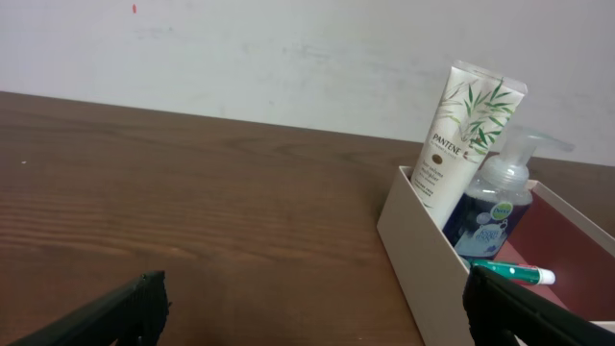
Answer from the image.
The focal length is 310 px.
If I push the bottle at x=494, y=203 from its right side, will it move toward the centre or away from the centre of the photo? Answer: toward the centre
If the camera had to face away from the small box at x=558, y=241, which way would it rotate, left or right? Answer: left
